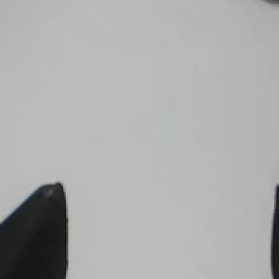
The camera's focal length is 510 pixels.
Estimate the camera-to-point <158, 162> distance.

Close to 43.1 centimetres.

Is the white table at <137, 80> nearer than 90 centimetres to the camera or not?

Yes.

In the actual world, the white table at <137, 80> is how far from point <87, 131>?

roughly 7.4 centimetres

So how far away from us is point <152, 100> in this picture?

It's roughly 47.3 centimetres from the lens.

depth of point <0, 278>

Estimated at 8.3 centimetres.

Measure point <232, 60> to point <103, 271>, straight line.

It's about 23.7 centimetres.

